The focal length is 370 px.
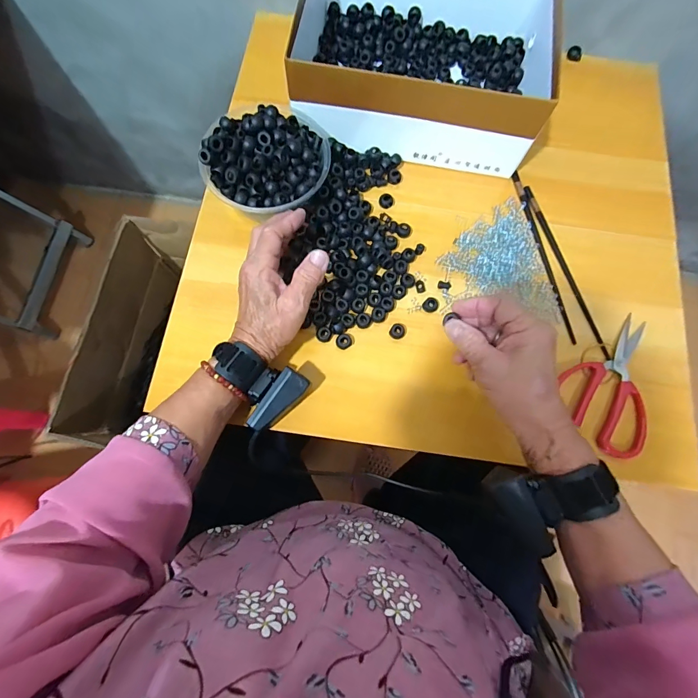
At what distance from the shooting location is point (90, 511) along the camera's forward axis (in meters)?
0.255

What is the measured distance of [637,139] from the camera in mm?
505

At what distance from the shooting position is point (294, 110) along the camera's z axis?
1.425 ft

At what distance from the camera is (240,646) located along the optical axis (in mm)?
223

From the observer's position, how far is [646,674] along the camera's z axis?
0.238 meters

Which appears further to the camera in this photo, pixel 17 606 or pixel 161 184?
pixel 161 184

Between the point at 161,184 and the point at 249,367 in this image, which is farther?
the point at 161,184

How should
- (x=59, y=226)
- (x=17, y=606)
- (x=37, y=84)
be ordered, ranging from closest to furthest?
(x=17, y=606), (x=37, y=84), (x=59, y=226)

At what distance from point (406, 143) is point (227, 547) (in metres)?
0.500

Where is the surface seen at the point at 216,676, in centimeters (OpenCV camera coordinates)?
(-7.4, 18.3, 20.4)

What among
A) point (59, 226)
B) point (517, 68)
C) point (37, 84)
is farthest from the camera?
point (59, 226)

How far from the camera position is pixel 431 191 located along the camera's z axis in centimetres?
48.1

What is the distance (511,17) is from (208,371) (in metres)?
0.613

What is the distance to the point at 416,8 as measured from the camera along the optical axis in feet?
1.632

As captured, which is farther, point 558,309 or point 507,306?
point 558,309

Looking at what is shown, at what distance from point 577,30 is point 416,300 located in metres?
0.474

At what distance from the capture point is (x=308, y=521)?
40.0 cm

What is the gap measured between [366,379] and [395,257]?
15.0 cm

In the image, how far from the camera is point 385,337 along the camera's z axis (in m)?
0.419

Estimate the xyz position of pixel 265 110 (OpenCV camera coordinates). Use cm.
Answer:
(-9.5, -27.0, 41.5)

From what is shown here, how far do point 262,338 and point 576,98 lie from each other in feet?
1.825

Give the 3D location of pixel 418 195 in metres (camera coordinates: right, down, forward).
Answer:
(0.090, -0.200, 0.478)

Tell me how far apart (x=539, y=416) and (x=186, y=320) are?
374 mm
